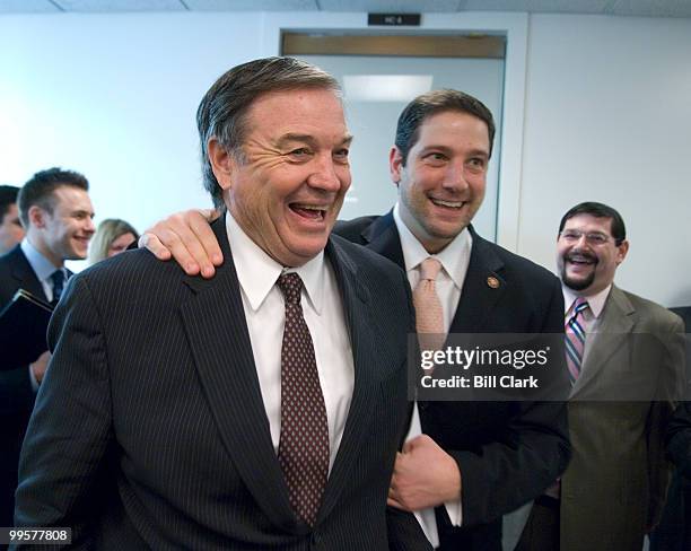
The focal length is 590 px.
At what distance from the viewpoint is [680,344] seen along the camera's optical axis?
163 cm

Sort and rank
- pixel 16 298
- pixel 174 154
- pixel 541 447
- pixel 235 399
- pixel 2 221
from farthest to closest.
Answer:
pixel 174 154
pixel 2 221
pixel 16 298
pixel 541 447
pixel 235 399

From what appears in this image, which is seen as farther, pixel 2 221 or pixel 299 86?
pixel 2 221

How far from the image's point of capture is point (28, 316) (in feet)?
4.87

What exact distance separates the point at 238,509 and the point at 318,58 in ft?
7.99

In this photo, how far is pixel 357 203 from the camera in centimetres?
274

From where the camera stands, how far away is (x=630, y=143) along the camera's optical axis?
2074 mm

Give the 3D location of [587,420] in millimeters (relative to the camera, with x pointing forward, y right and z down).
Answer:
(1602, 658, 394)

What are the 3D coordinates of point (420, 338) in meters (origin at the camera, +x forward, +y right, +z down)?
(1.19, 0.15, 0.13)

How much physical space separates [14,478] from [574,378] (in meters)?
1.61

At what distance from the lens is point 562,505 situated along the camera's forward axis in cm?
159

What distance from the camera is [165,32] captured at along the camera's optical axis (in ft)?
9.42

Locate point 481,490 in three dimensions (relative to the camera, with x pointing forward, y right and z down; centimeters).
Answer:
(106, 24, 39)

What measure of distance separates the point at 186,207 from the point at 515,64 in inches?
66.2

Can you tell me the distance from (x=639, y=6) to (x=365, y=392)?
197 cm

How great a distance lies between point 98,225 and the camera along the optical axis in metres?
2.95

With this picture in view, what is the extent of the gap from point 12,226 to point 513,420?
2.18 metres

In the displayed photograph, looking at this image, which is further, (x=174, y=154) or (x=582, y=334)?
(x=174, y=154)

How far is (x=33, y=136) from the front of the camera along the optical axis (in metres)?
3.10

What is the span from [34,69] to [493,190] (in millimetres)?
2404

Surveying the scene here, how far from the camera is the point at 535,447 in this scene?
1.15 metres

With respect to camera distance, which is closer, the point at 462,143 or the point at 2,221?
the point at 462,143

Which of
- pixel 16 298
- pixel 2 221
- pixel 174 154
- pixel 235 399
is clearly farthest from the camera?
pixel 174 154
